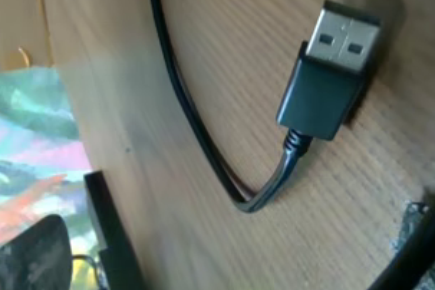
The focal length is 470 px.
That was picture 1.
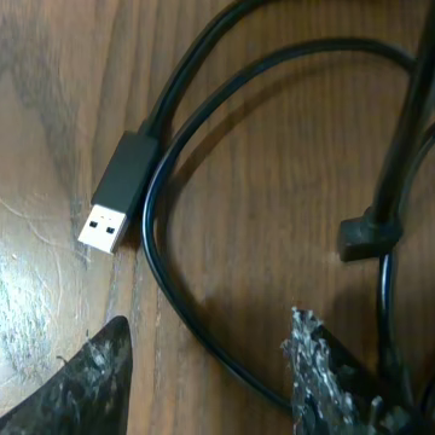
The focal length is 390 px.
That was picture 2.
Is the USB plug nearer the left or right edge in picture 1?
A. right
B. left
A
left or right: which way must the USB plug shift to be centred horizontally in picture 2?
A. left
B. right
B
